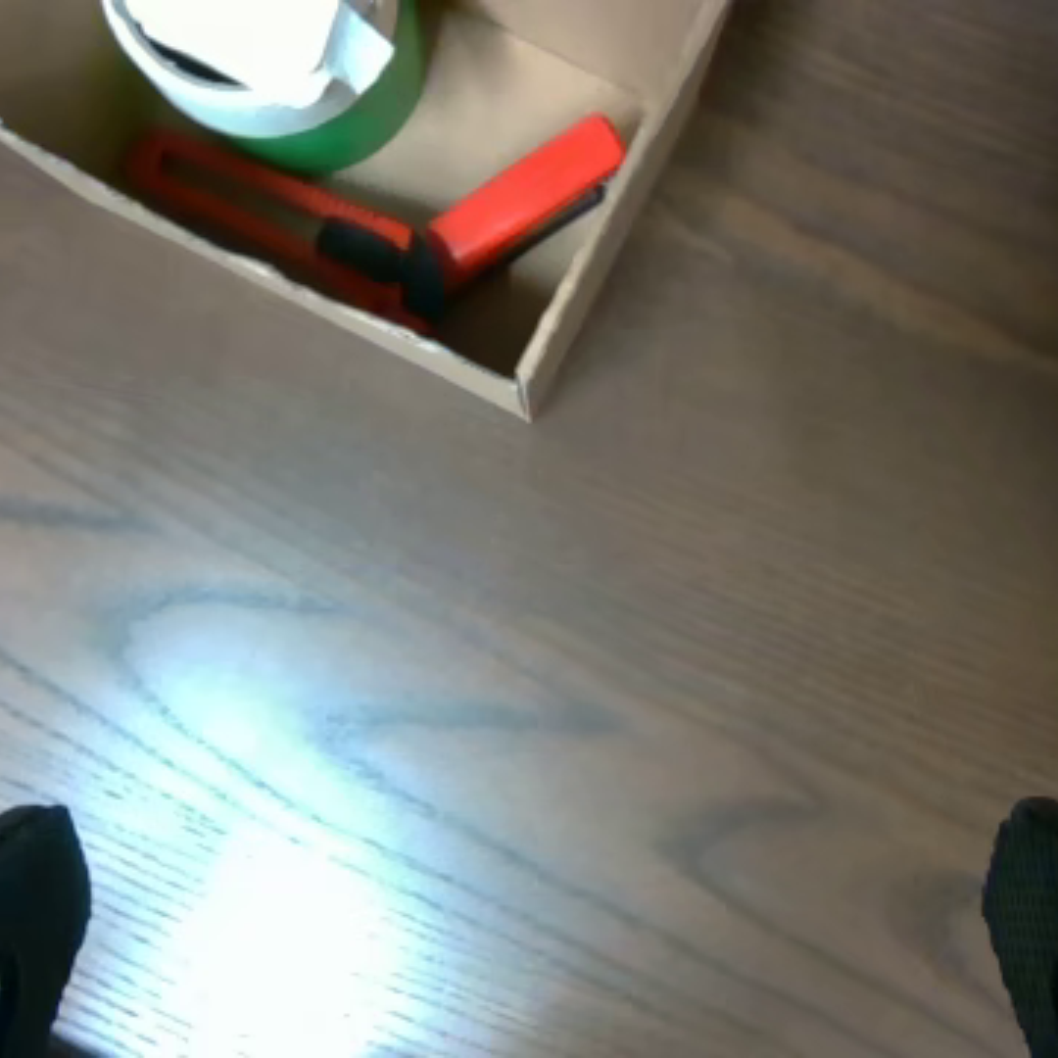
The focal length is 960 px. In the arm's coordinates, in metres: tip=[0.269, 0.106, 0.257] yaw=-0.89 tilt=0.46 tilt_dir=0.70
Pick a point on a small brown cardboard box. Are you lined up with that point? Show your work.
Small brown cardboard box: at (533, 60)
Going straight down, the gripper lands at: (539, 637)
Gap right in the image: about -0.005 m
Gap up in the image: about 0.220 m
Image right, in the arm's axes = (cos(yaw), sin(yaw)) = (cos(-0.89), sin(-0.89)) = (0.629, -0.777)
Image up, in the arm's axes = (-sin(yaw), cos(yaw)) = (0.777, 0.629)
Move = gap right * image right + gap up * image up = -0.005 * (0.629, -0.777) + 0.220 * (0.777, 0.629) = (0.168, 0.142) m
New position = tip + move = (0.269, 0.106) + (0.168, 0.142) = (0.437, 0.248) m
Distance to move = sqrt(0.168^2 + 0.142^2) = 0.220 m
Lined up (within 0.02 m)? 0.220 >= 0.02, so no
